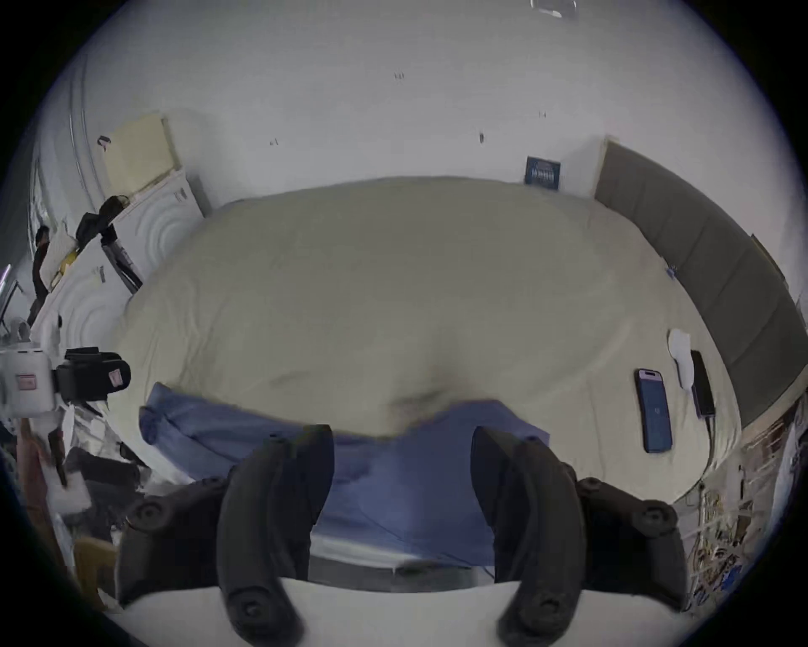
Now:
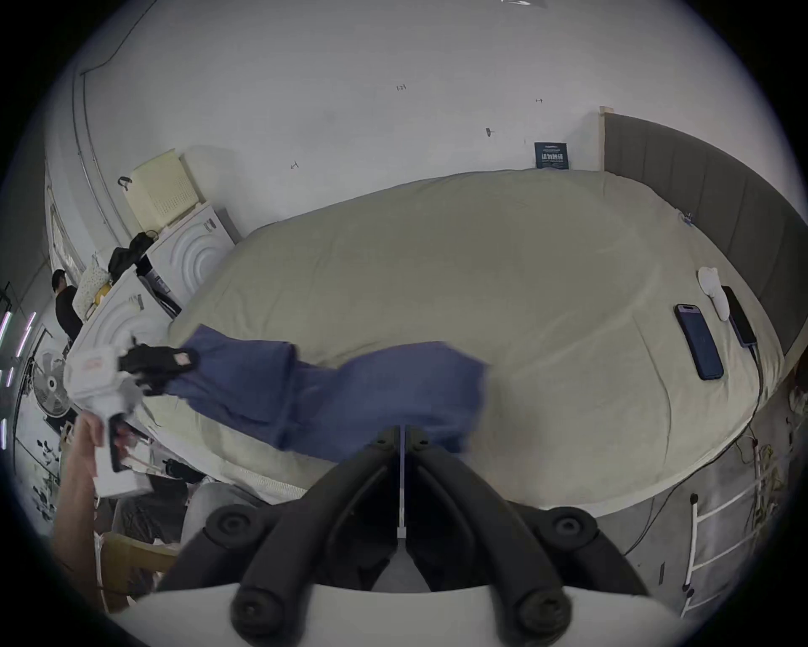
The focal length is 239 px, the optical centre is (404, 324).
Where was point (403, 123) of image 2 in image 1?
[395, 114]
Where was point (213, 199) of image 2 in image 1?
[188, 166]
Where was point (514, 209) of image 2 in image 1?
[491, 230]
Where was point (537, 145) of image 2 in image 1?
[529, 160]
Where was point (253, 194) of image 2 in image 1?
[229, 166]
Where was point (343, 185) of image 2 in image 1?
[320, 169]
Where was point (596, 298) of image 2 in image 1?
[555, 352]
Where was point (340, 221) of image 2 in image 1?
[308, 212]
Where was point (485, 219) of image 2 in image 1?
[457, 238]
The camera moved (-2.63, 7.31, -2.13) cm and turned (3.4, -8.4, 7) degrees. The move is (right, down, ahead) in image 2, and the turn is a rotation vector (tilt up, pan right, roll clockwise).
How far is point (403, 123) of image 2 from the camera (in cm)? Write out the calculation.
In image 1: (395, 114)
Lens distortion: too large to triangulate
Estimated depth: about 83.3 cm
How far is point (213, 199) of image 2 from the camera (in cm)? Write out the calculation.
In image 1: (188, 166)
Lens distortion: too large to triangulate
Estimated depth: about 111.3 cm
